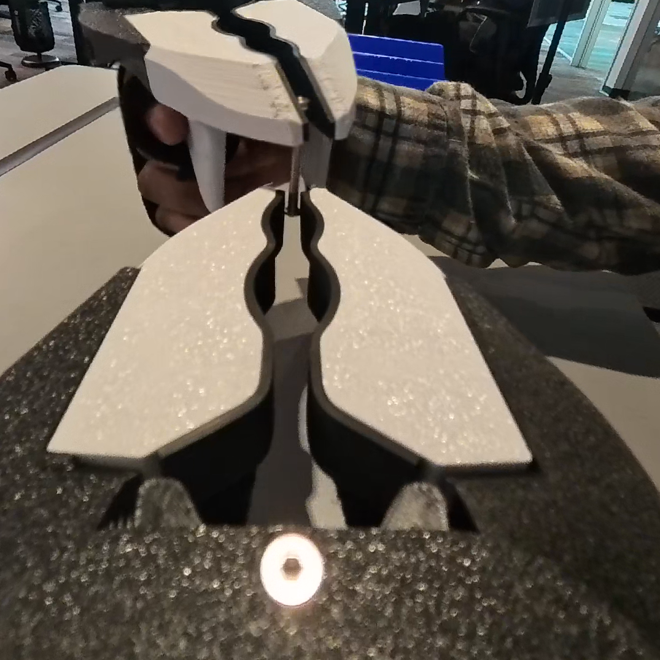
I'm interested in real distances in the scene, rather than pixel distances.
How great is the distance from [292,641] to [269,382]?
32 mm

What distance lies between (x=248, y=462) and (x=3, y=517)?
0.032 meters

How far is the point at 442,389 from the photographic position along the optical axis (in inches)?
3.06

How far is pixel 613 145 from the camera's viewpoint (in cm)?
30.1

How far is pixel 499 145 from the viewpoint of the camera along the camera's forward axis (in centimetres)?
29.3

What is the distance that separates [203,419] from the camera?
2.78 inches

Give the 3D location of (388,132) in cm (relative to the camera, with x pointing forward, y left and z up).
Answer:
(26.7, -3.3, 11.5)

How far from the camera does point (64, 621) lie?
50 millimetres

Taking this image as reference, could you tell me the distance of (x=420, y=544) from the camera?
0.058 m

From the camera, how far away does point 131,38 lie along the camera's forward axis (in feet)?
0.412

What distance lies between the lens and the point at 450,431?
0.073 meters

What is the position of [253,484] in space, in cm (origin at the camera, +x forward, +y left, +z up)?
(25.7, 3.9, -7.0)

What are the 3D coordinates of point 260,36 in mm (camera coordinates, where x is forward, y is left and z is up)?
(144, 23, 96)

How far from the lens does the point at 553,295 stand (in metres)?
0.404
